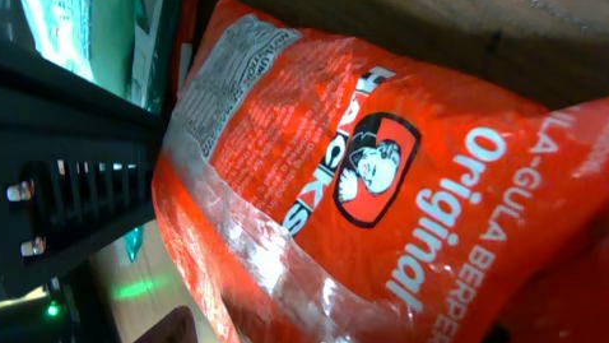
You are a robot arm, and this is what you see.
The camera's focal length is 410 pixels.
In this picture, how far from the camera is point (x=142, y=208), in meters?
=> Approximately 0.142 m.
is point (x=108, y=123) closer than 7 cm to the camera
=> No.
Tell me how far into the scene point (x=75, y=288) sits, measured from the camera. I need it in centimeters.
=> Approximately 38.5 cm.
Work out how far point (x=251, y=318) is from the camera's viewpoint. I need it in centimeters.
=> Approximately 8.7 cm.
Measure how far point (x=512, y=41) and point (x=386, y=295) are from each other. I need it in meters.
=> Approximately 0.055 m.
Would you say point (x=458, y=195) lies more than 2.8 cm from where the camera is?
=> Yes.
